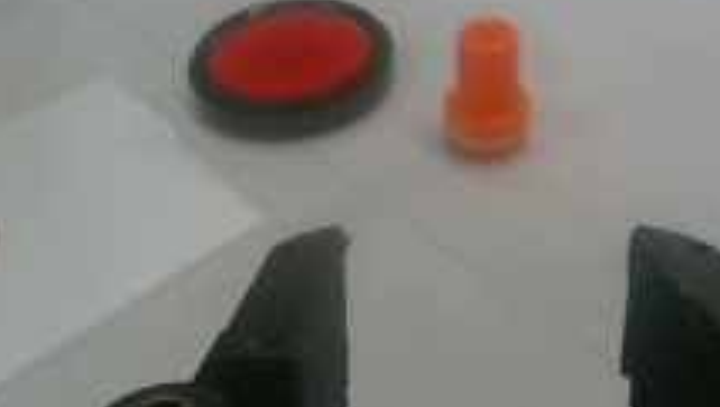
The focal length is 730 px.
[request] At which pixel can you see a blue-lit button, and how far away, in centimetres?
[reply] No blue-lit button in this image
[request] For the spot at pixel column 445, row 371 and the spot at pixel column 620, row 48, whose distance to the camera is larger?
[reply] The spot at pixel column 620, row 48
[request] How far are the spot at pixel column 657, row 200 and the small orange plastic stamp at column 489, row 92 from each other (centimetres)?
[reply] About 6 cm
